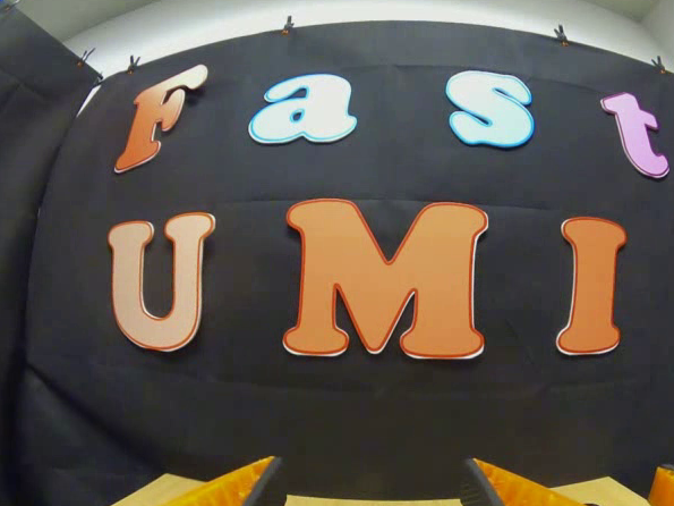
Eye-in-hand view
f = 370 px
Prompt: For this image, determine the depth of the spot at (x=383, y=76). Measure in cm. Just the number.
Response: 66.2

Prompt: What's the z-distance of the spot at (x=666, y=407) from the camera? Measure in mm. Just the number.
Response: 458

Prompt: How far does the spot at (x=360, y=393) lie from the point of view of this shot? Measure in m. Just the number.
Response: 0.574

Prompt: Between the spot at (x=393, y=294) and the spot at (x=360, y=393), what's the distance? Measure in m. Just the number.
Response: 0.201

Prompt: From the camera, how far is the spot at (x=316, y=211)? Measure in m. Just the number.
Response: 0.619

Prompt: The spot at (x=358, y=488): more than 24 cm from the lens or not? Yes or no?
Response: Yes

